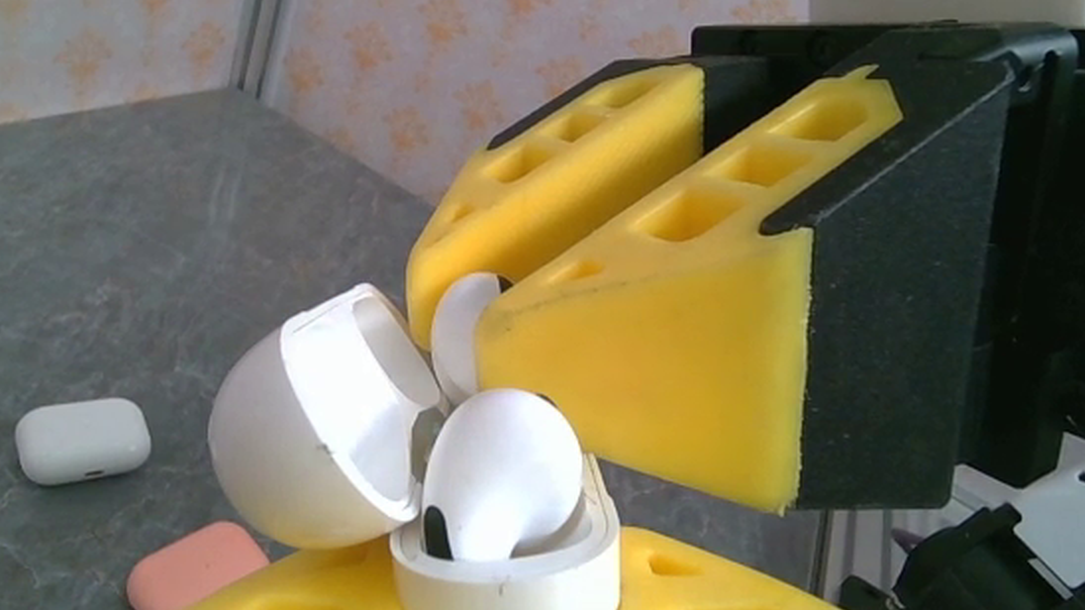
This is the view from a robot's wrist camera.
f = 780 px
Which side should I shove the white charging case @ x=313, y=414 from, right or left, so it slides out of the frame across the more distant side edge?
left

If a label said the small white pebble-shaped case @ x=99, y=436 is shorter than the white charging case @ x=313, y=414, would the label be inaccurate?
yes

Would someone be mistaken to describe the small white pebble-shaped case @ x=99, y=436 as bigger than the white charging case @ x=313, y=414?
no

